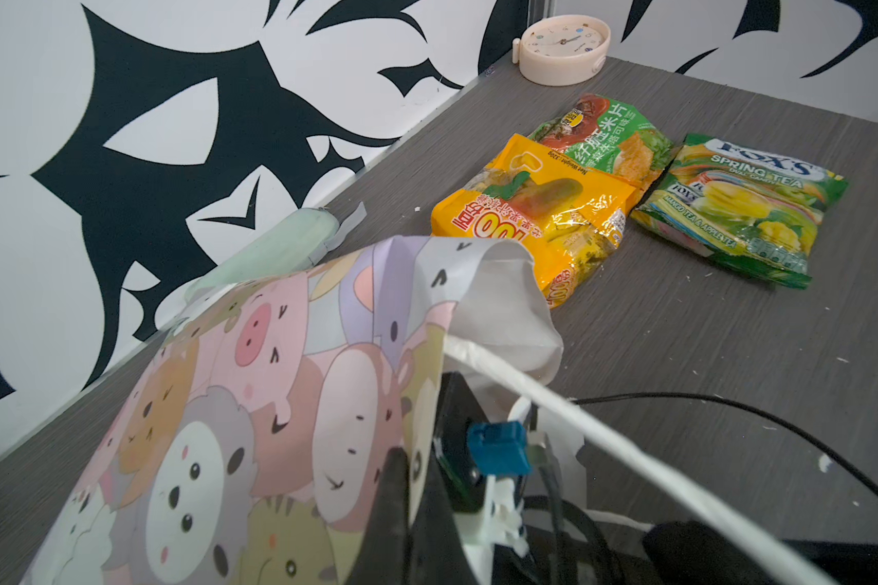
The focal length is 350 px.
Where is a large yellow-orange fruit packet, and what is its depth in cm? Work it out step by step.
Pixel: (536, 199)
Edges: (478, 175), (607, 255)
Apparent size = √((607 − 478)² + (255 − 175)²) = 152 px
True size ≈ 13.9 cm
Distance from the camera = focal length × true size / apparent size = 350 × 13.9 / 152 = 32.0 cm
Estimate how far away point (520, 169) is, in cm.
34.2
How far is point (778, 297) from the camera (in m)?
0.30
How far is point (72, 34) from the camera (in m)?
0.27
